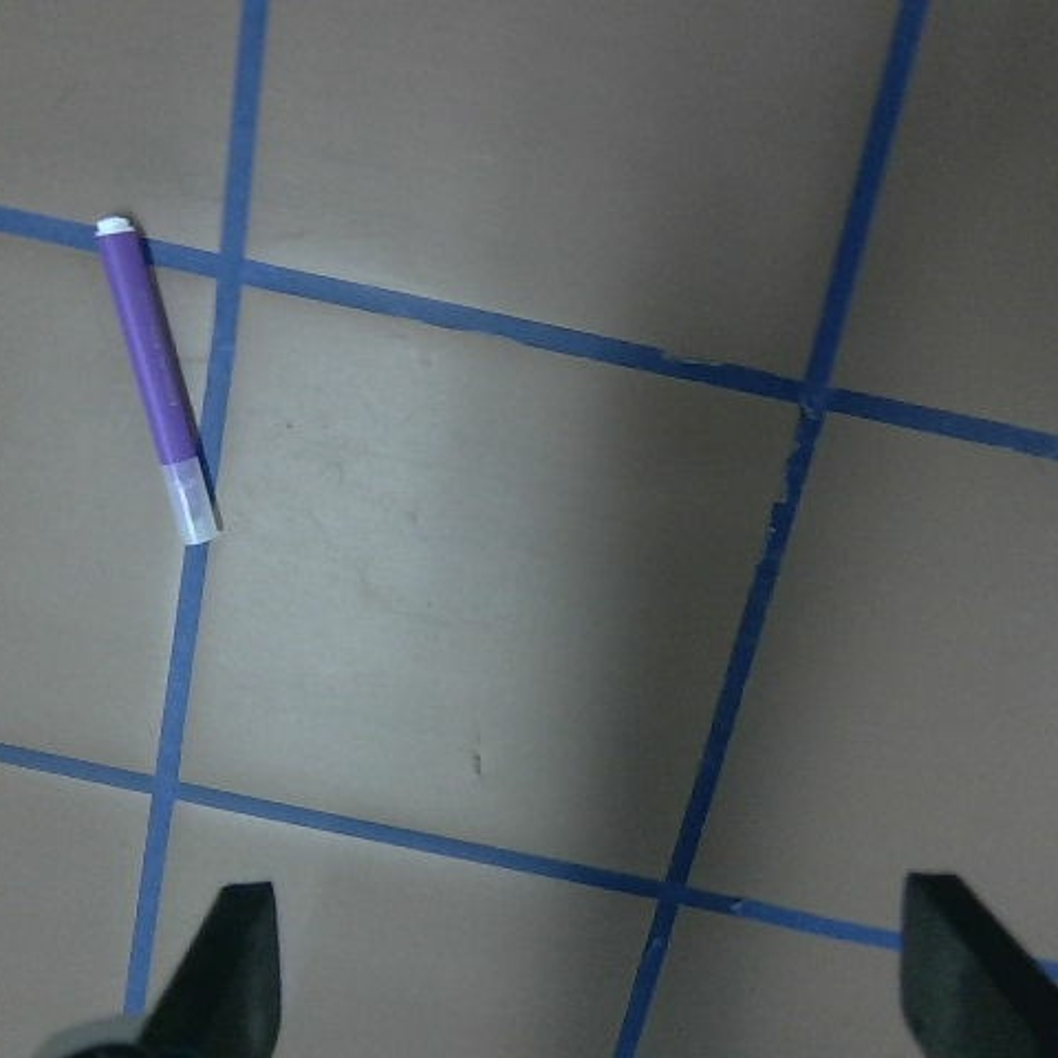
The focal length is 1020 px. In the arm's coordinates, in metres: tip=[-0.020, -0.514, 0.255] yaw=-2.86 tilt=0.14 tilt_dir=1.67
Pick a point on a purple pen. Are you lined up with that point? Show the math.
Purple pen: pixel (117, 241)
Going straight down, the gripper lands at: (553, 499)
Gap right in the image ≈ -0.169 m
Gap up in the image ≈ 0.110 m
Image right, in the arm's axes = (cos(yaw), sin(yaw)) = (cos(-2.86), sin(-2.86)) = (-0.961, -0.278)
Image up, in the arm's axes = (-sin(yaw), cos(yaw)) = (0.278, -0.961)
Move = gap right × image right + gap up × image up = -0.169 × (-0.961, -0.278) + 0.110 × (0.278, -0.961) = (0.193, -0.059) m
Target = tip + move = (-0.020, -0.514) + (0.193, -0.059) = (0.173, -0.573) m
Length of the move = √(0.193² + (-0.059)²) = 0.202 m
Lined up (within 0.02 m)? 0.202 ≥ 0.02, so no
